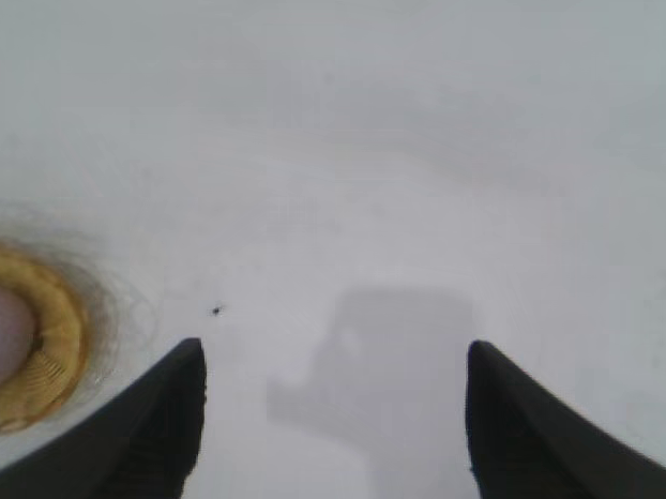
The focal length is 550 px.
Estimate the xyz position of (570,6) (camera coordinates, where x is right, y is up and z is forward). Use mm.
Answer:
(158, 162, 365)

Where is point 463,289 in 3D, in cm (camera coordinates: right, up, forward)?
(8.1, -2.5, 34.4)

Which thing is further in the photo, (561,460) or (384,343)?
(384,343)

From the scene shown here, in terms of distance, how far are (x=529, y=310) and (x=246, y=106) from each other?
230 mm

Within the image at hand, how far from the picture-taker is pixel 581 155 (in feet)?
1.14

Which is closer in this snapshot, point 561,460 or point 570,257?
point 561,460

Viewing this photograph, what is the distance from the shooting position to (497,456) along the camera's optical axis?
10.3 centimetres

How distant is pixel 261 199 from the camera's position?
36.6 cm

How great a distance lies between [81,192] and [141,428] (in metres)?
0.34

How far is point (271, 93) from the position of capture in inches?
14.95

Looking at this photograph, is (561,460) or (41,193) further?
(41,193)

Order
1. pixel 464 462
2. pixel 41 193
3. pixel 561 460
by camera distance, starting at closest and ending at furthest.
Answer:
pixel 561 460
pixel 464 462
pixel 41 193

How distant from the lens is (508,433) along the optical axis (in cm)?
9.8

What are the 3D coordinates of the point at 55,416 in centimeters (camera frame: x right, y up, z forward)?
(-18.2, -10.9, 36.7)

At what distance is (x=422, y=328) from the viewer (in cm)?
34.3

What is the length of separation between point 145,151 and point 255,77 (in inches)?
3.65

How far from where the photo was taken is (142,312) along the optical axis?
0.37 metres

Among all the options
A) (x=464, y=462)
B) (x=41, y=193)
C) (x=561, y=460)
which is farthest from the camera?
(x=41, y=193)

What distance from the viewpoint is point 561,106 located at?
0.35 meters

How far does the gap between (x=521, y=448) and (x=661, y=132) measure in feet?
1.06

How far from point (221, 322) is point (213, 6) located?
228 mm

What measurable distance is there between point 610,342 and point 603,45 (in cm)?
19.1

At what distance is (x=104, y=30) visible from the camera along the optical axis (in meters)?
0.41
